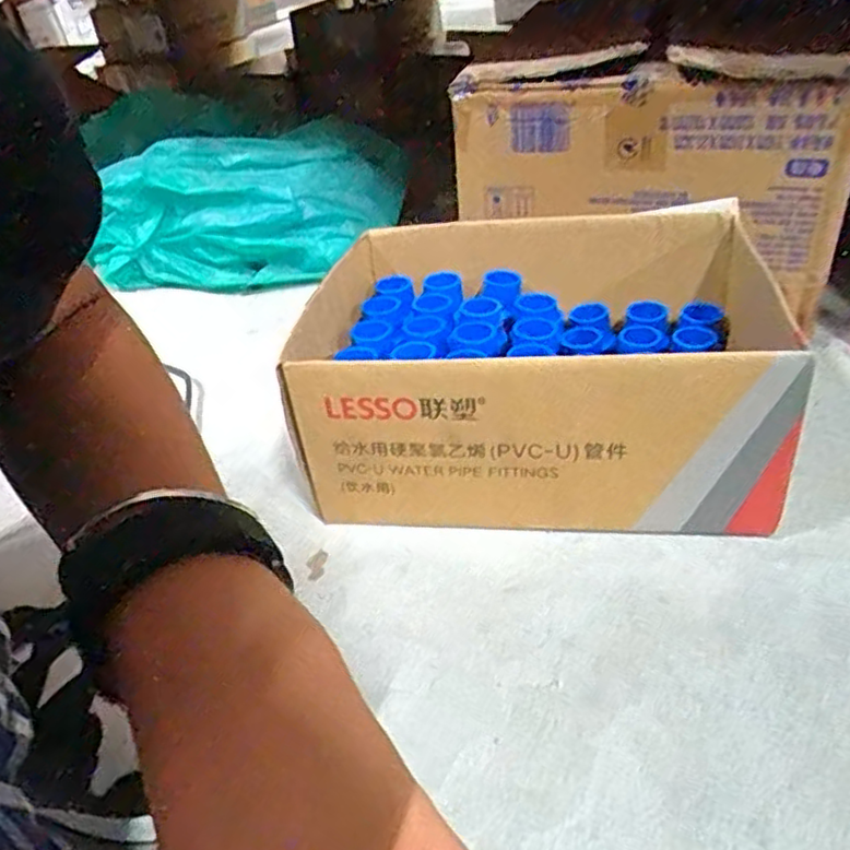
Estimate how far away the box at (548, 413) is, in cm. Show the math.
Edge pixels: (278, 366), (814, 366)
Physical size ≈ 39.6 cm
Apparent size = 814 - 278 = 536 px
Focal length ≈ 730 px
Depth = focal length * physical size / apparent size = 730 * 39.6 / 536 = 53.9 cm
